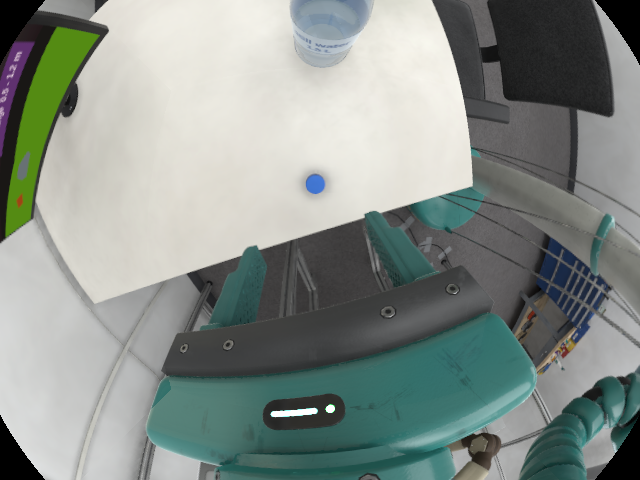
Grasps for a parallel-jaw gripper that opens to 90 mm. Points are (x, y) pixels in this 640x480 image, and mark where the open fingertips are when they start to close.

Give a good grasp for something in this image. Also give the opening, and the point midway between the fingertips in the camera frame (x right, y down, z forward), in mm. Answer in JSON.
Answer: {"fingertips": [[300, 185], [330, 180]], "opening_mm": 55, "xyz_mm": [-9, -105, 392]}

